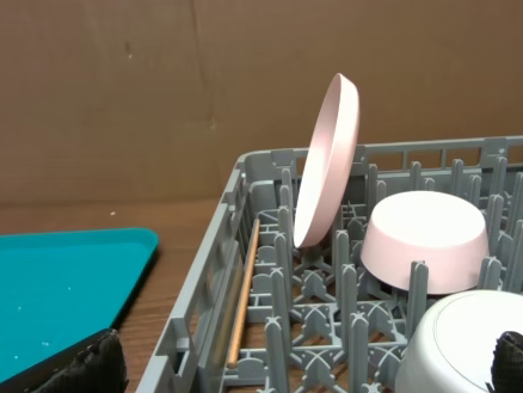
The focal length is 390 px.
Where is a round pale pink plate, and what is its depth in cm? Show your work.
Position in the image: (336, 161)
Edge pixels: (308, 245), (349, 80)
Apparent size = √((349 - 308)² + (245 - 80)²) = 170 px
Physical size ≈ 15.0 cm
Distance = focal length · physical size / apparent size = 390 · 15.0 / 170 = 34.4 cm
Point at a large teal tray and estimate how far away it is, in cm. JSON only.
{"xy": [30, 290], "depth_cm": 43.3}
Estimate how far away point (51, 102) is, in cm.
57.6
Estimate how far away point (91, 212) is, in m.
0.619
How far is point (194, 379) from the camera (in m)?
0.244
